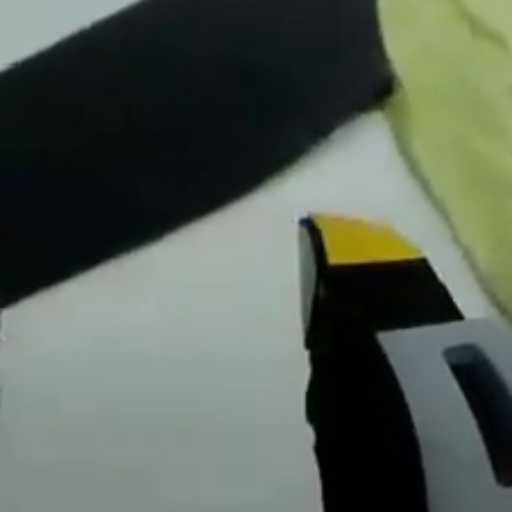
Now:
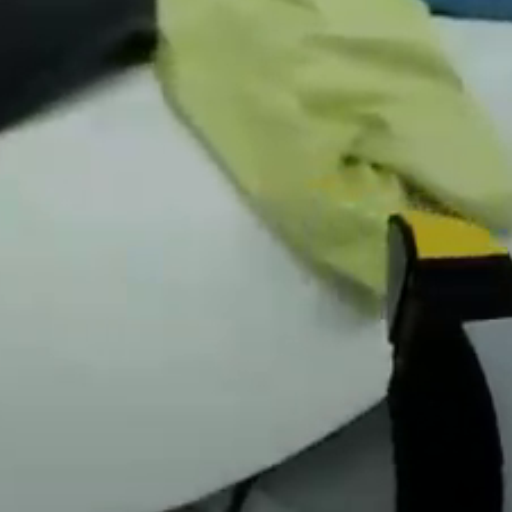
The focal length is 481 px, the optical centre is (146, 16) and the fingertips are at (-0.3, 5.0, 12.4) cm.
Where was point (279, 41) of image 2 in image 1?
[488, 87]
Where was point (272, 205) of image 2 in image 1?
[492, 273]
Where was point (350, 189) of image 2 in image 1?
out of view
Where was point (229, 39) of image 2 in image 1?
[446, 82]
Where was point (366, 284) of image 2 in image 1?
out of view
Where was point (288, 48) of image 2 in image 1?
[496, 96]
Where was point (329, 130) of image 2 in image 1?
out of view
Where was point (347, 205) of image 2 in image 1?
out of view
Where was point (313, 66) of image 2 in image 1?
out of view
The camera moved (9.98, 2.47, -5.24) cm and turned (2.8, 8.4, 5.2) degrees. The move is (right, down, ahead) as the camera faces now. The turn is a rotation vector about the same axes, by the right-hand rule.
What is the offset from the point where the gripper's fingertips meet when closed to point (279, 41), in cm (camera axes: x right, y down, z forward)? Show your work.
Same point in image 1: (488, 87)
Lens distortion: too large to triangulate
Estimated depth ≈ 34.4 cm
Right of the camera ≈ 9.8 cm
Down from the camera ≈ 1.8 cm
From the fingertips = (right, down, depth) - fingertips = (9.8, 1.8, 34.4) - (-0.3, 5.0, 12.4) = (10.1, -3.2, 22.0) cm
If I closed now, would that point be between the fingertips? no
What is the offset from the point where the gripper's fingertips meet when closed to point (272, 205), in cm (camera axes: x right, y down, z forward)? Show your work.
Same point in image 1: (492, 273)
Lens distortion: too large to triangulate
Estimated depth ≈ 25.4 cm
Right of the camera ≈ 7.2 cm
Down from the camera ≈ 10.8 cm
From the fingertips = (right, down, depth) - fingertips = (7.2, 10.8, 25.4) - (-0.3, 5.0, 12.4) = (7.5, 5.8, 13.0) cm
If I closed now, would that point be between the fingertips? no
